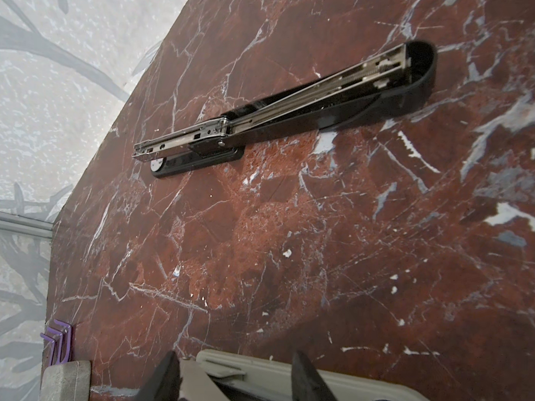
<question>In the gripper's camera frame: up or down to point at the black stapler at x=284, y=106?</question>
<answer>Up.</answer>
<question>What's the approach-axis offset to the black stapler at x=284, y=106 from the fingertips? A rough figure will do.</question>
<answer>Around 131 millimetres.</answer>
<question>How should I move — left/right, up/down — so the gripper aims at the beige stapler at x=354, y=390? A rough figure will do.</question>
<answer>60 millimetres right, 39 millimetres down.</answer>
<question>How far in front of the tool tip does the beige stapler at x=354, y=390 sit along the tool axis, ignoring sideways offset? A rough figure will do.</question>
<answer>Around 15 millimetres.</answer>
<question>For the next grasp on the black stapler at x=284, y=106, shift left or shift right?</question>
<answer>Right.</answer>
